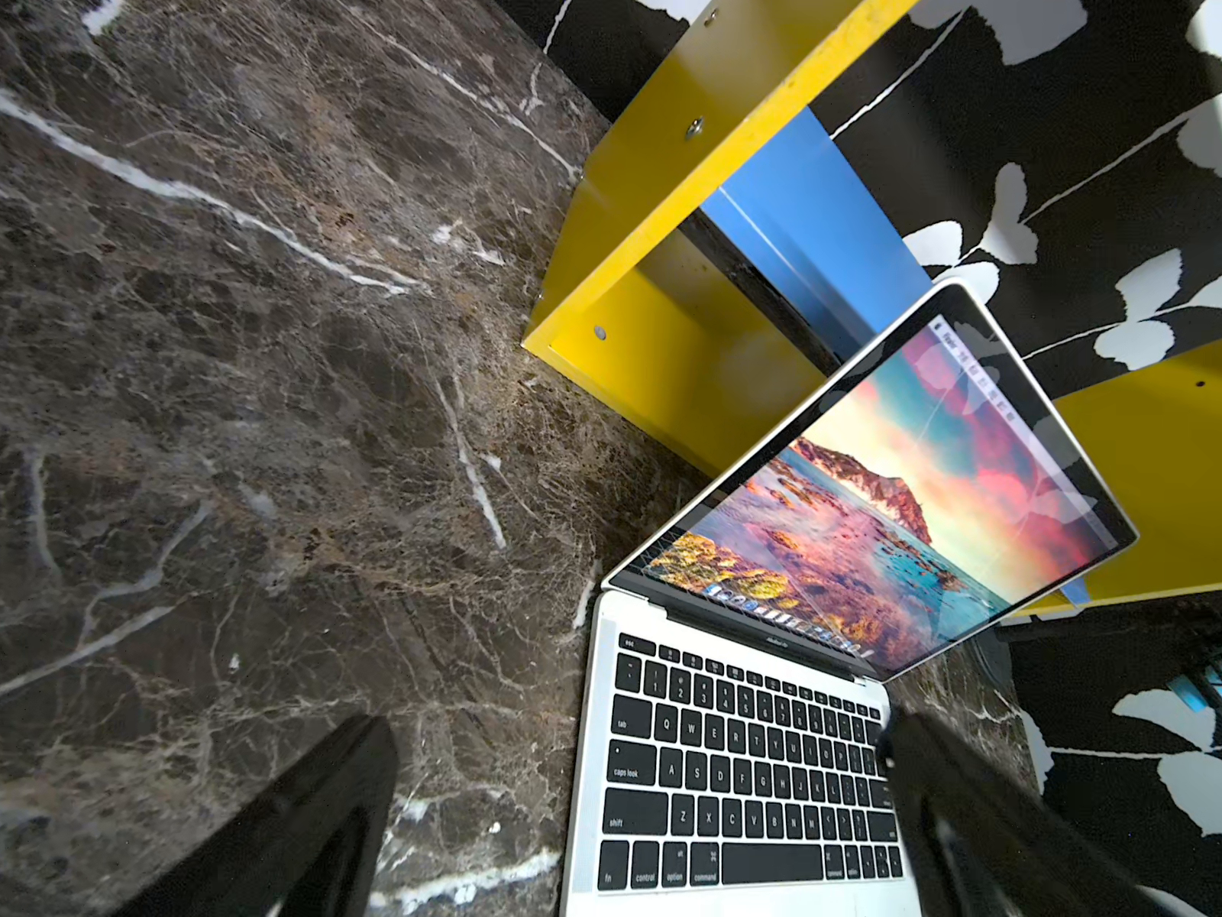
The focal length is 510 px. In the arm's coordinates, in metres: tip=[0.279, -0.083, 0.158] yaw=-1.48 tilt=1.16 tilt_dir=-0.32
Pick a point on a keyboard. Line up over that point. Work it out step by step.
Keyboard: pixel (745, 775)
Going straight down, the gripper lands at: (374, 751)
Error right in the image ≈ 0.207 m
Error up in the image ≈ -0.009 m
Image right, in the arm's axes = (cos(yaw), sin(yaw)) = (cos(-1.48), sin(-1.48)) = (0.091, -0.996)
Image up, in the arm's axes = (-sin(yaw), cos(yaw)) = (0.996, 0.091)
Move = error right * image right + error up * image up = 0.207 * (0.091, -0.996) + (-0.009) * (0.996, 0.091) = (0.010, -0.207) m
Target = tip + move = (0.279, -0.083) + (0.010, -0.207) = (0.289, -0.290) m
Distance to move = sqrt(0.010^2 + (-0.207)^2) = 0.207 m
Lined up to begin with (within 0.02 m)? 0.207 >= 0.02, so no
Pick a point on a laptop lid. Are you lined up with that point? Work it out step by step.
Laptop lid: pixel (919, 504)
Going straight down, the gripper lands at: (374, 751)
Error right in the image ≈ 0.206 m
Error up in the image ≈ 0.107 m
Image right, in the arm's axes = (cos(yaw), sin(yaw)) = (cos(-1.48), sin(-1.48)) = (0.091, -0.996)
Image up, in the arm's axes = (-sin(yaw), cos(yaw)) = (0.996, 0.091)
Move = error right * image right + error up * image up = 0.206 * (0.091, -0.996) + 0.107 * (0.996, 0.091) = (0.125, -0.195) m
Target = tip + move = (0.279, -0.083) + (0.125, -0.195) = (0.404, -0.278) m
Distance to move = sqrt(0.125^2 + (-0.195)^2) = 0.232 m
Lined up (within 0.02 m)? 0.232 >= 0.02, so no
